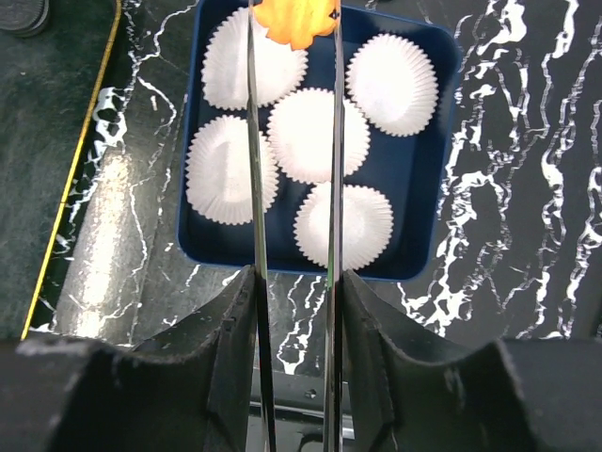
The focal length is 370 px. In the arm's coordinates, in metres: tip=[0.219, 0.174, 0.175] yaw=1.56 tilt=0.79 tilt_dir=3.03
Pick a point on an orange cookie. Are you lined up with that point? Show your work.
Orange cookie: at (293, 23)
Where the gripper would land if lowered vertically: (282, 237)
Error right in the image ≈ 0.003 m
Error up in the image ≈ 0.127 m
Image right, in the arm's axes = (cos(yaw), sin(yaw)) = (cos(1.56), sin(1.56)) = (0.011, 1.000)
Image up, in the arm's axes = (-sin(yaw), cos(yaw)) = (-1.000, 0.011)
Move = error right × image right + error up × image up = 0.003 × (0.011, 1.000) + 0.127 × (-1.000, 0.011) = (-0.127, 0.004) m
New position = tip + move = (0.219, 0.174) + (-0.127, 0.004) = (0.092, 0.178) m
Length of the move = √((-0.127)² + 0.004²) = 0.127 m
Lined up (within 0.02 m)? 0.127 ≥ 0.02, so no
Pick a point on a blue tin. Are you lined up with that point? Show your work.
Blue tin: at (402, 167)
Where the gripper would land if lowered vertically: (282, 237)
Error right in the image ≈ 0.102 m
Error up in the image ≈ 0.059 m
Image right, in the arm's axes = (cos(yaw), sin(yaw)) = (cos(1.56), sin(1.56)) = (0.011, 1.000)
Image up, in the arm's axes = (-sin(yaw), cos(yaw)) = (-1.000, 0.011)
Move = error right × image right + error up × image up = 0.102 × (0.011, 1.000) + 0.059 × (-1.000, 0.011) = (-0.058, 0.103) m
New position = tip + move = (0.219, 0.174) + (-0.058, 0.103) = (0.161, 0.277) m
Length of the move = √((-0.058)² + 0.103²) = 0.118 m
Lined up (within 0.02 m)? 0.118 ≥ 0.02, so no
